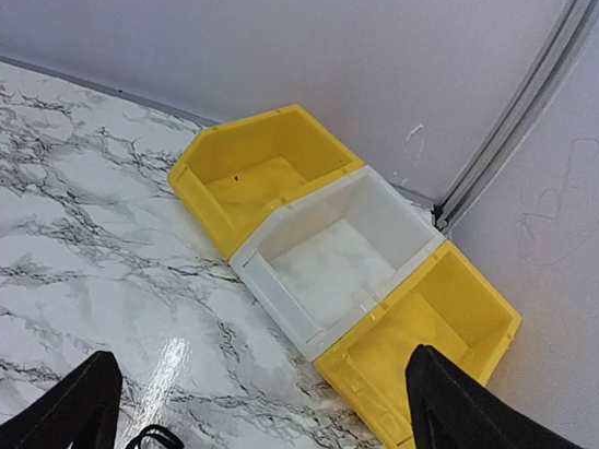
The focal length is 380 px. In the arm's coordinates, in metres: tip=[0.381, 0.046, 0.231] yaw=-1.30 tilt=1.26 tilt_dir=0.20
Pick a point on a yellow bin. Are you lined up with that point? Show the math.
Yellow bin: at (260, 170)
Where the gripper would land if lowered vertically: (202, 447)
Offset right in the image ≈ 0.048 m
Offset up in the image ≈ 0.321 m
Image right, in the arm's axes = (cos(yaw), sin(yaw)) = (cos(-1.30), sin(-1.30)) = (0.267, -0.964)
Image up, in the arm's axes = (-sin(yaw), cos(yaw)) = (0.964, 0.267)
Move = offset right * image right + offset up * image up = 0.048 * (0.267, -0.964) + 0.321 * (0.964, 0.267) = (0.322, 0.039) m
Target = tip + move = (0.381, 0.046) + (0.322, 0.039) = (0.703, 0.085) m
Distance to move = sqrt(0.322^2 + 0.039^2) = 0.324 m
Lined up (within 0.02 m)? 0.324 >= 0.02, so no
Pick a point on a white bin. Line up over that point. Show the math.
White bin: at (342, 252)
Where the gripper would land if lowered vertically: (202, 447)
Offset right in the image ≈ 0.141 m
Offset up in the image ≈ 0.210 m
Image right, in the arm's axes = (cos(yaw), sin(yaw)) = (cos(-1.30), sin(-1.30)) = (0.267, -0.964)
Image up, in the arm's axes = (-sin(yaw), cos(yaw)) = (0.964, 0.267)
Move = offset right * image right + offset up * image up = 0.141 * (0.267, -0.964) + 0.210 * (0.964, 0.267) = (0.240, -0.080) m
Target = tip + move = (0.381, 0.046) + (0.240, -0.080) = (0.621, -0.034) m
Distance to move = sqrt(0.240^2 + (-0.080)^2) = 0.253 m
Lined up already (within 0.02 m)? 0.253 >= 0.02, so no
